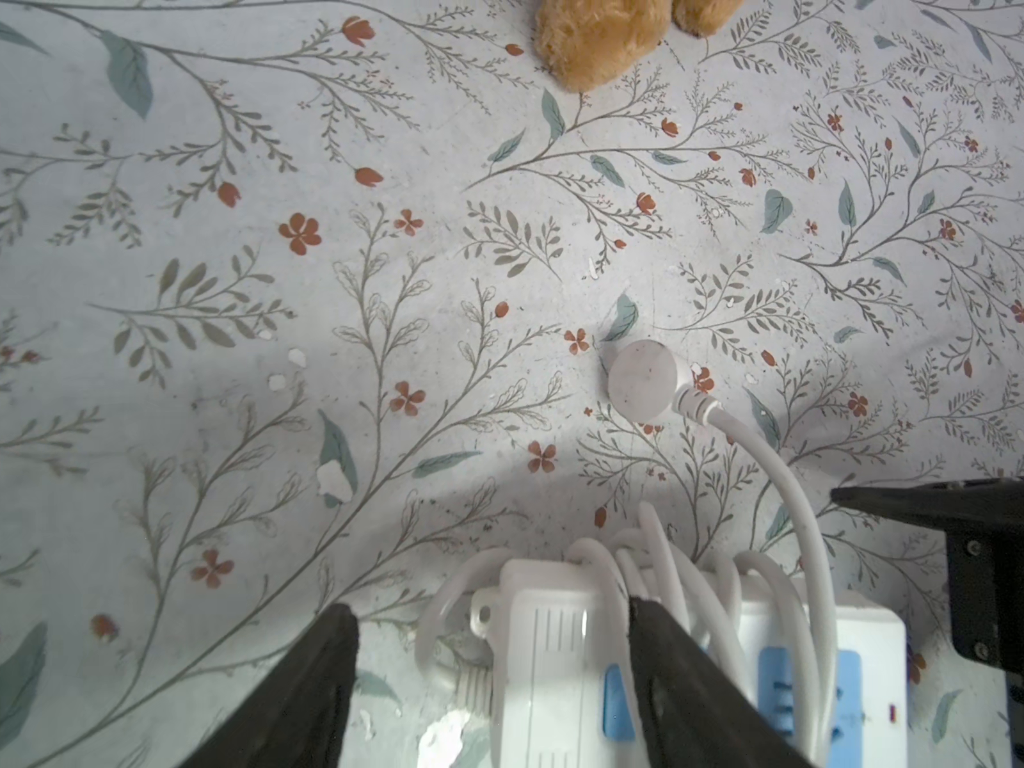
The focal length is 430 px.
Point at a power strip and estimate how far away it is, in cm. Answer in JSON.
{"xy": [559, 665], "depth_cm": 12.8}
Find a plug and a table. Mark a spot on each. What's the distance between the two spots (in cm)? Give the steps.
Plug: at (642, 385), depth ≈ 19.0 cm
Table: at (185, 200), depth ≈ 16.8 cm
Difference in the image plane ≈ 19.7 cm
Depth difference = 19.0 − 16.8 = 2.2 cm
Straight-line distance = √(difference in the image plane² + depth difference²) = √(19.7² + 2.2²) = 19.8 cm
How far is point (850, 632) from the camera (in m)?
0.136
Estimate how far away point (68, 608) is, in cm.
13.5
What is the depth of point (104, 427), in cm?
14.7
